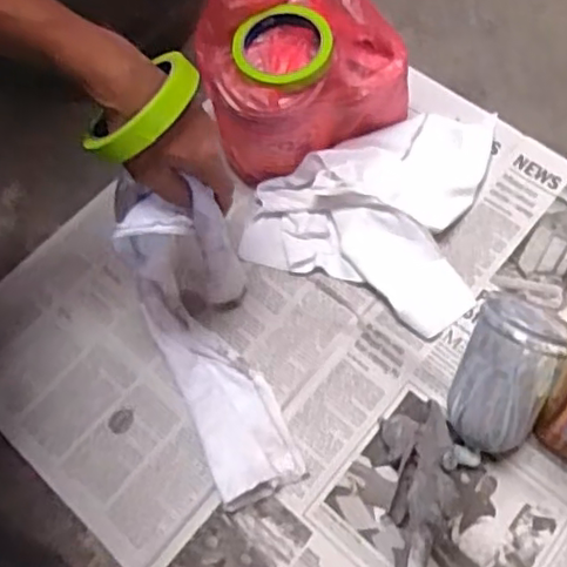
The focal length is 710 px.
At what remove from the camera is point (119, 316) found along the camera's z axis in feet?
2.435

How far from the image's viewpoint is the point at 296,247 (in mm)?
741

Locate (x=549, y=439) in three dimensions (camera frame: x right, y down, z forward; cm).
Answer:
(23.3, 13.5, 62.0)

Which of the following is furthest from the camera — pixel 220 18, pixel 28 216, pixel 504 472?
pixel 28 216

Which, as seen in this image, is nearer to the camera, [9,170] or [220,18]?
[220,18]

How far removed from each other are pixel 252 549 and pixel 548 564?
244 mm

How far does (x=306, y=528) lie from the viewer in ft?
2.095

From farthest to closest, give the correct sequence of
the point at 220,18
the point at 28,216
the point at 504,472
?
the point at 28,216 > the point at 220,18 > the point at 504,472

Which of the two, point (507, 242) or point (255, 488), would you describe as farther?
point (507, 242)

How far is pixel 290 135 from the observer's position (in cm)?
69.7

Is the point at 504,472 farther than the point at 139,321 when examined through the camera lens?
No

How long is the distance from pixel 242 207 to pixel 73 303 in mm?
198

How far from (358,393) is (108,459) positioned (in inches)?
9.21

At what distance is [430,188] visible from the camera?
72.5 centimetres

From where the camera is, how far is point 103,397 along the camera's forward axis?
716 millimetres

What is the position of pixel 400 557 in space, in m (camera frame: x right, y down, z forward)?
(0.090, 0.203, 0.558)

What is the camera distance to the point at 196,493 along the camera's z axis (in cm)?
66.3

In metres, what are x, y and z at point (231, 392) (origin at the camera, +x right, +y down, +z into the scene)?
(-0.046, 0.099, 0.693)

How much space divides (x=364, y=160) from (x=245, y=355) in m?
0.239

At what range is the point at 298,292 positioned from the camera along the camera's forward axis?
2.390 feet

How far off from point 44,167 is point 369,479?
50.0 centimetres

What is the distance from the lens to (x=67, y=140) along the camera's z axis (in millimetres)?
842

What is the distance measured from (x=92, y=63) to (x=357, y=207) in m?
0.332
